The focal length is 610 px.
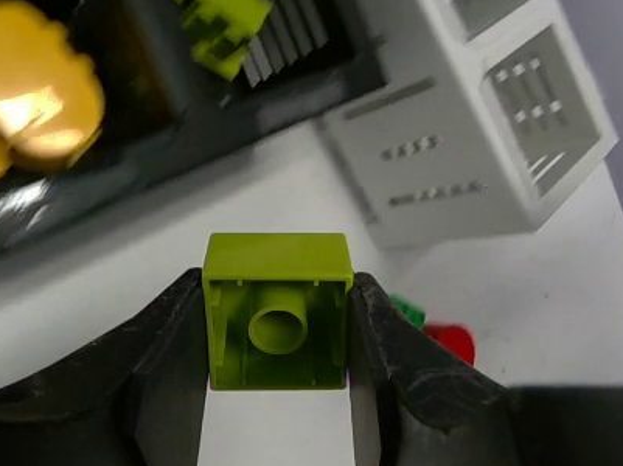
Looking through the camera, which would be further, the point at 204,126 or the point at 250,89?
the point at 250,89

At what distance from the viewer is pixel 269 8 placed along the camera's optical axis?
29.0cm

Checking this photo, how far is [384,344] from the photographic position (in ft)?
0.319

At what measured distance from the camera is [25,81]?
22.7 cm

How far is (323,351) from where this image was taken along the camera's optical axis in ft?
0.463

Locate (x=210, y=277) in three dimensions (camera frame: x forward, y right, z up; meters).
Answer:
(0.128, -0.021, -0.009)

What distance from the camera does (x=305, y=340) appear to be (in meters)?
0.140

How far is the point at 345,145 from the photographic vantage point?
0.389 metres

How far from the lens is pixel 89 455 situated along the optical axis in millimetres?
64

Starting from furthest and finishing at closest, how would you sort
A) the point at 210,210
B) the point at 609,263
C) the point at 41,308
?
1. the point at 609,263
2. the point at 210,210
3. the point at 41,308

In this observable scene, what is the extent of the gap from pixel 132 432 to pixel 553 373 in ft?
1.673

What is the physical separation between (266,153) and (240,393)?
14.8 cm

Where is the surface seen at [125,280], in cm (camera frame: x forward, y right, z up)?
(33.1, -10.1, -2.6)

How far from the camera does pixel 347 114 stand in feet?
1.220

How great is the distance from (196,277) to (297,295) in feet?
0.078

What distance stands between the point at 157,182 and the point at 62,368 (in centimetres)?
13.2

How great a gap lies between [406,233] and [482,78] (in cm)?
12.2

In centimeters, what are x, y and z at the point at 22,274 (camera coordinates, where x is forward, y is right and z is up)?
(30.2, -14.5, -2.1)

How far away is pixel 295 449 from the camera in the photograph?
0.380m

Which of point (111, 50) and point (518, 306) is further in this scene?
point (518, 306)

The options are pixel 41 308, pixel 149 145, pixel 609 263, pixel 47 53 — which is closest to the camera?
pixel 149 145

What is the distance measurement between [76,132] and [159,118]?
0.036m

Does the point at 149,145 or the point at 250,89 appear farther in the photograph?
the point at 250,89
